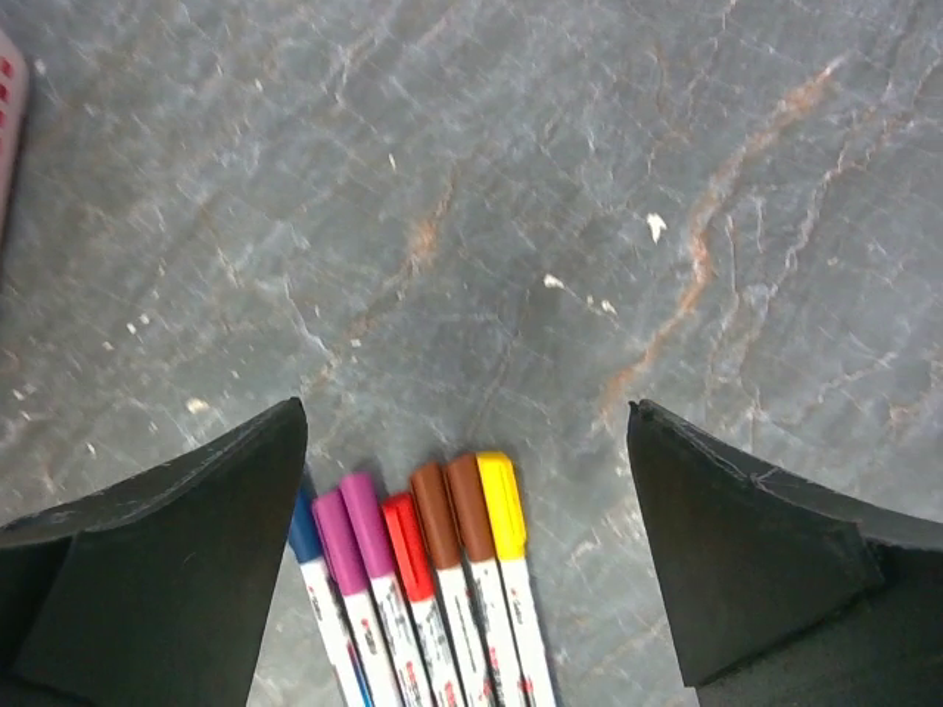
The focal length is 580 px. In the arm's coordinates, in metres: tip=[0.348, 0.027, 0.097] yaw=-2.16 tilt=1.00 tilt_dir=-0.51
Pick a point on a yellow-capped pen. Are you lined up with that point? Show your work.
Yellow-capped pen: at (498, 482)
Going straight down, the gripper lands at: (491, 419)
Gap right in the picture ≈ 0.003 m
Gap up in the picture ≈ -0.024 m
Picture right, in the arm's axes = (cos(yaw), sin(yaw)) = (cos(-2.16), sin(-2.16)) = (-0.556, -0.831)
Picture up, in the arm's axes = (-sin(yaw), cos(yaw)) = (0.831, -0.556)
Move = gap right × picture right + gap up × picture up = 0.003 × (-0.556, -0.831) + (-0.024) × (0.831, -0.556) = (-0.022, 0.011) m
Target = tip + move = (0.348, 0.027) + (-0.022, 0.011) = (0.326, 0.038) m
Distance to move = √((-0.022)² + 0.011²) = 0.025 m
Lined up (within 0.02 m)? 0.025 ≥ 0.02, so no
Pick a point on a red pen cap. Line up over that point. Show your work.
Red pen cap: at (401, 516)
Going straight down, the gripper lands at: (491, 419)
Gap right in the picture ≈ -0.035 m
Gap up in the picture ≈ -0.038 m
Picture right, in the arm's axes = (cos(yaw), sin(yaw)) = (cos(-2.16), sin(-2.16)) = (-0.556, -0.831)
Picture up, in the arm's axes = (-sin(yaw), cos(yaw)) = (0.831, -0.556)
Move = gap right × picture right + gap up × picture up = -0.035 × (-0.556, -0.831) + (-0.038) × (0.831, -0.556) = (-0.012, 0.050) m
Target = tip + move = (0.348, 0.027) + (-0.012, 0.050) = (0.336, 0.077) m
Distance to move = √((-0.012)² + 0.050²) = 0.051 m
Already lined up (within 0.02 m)? 0.051 ≥ 0.02, so no
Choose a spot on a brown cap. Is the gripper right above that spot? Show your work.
Brown cap: at (466, 494)
Going straight down, the gripper lands at: (491, 419)
Gap right in the picture ≈ -0.009 m
Gap up in the picture ≈ -0.029 m
Picture right, in the arm's axes = (cos(yaw), sin(yaw)) = (cos(-2.16), sin(-2.16)) = (-0.556, -0.831)
Picture up, in the arm's axes = (-sin(yaw), cos(yaw)) = (0.831, -0.556)
Move = gap right × picture right + gap up × picture up = -0.009 × (-0.556, -0.831) + (-0.029) × (0.831, -0.556) = (-0.019, 0.024) m
Target = tip + move = (0.348, 0.027) + (-0.019, 0.024) = (0.329, 0.051) m
Distance to move = √((-0.019)² + 0.024²) = 0.031 m
Lined up (within 0.02 m)? 0.031 ≥ 0.02, so no
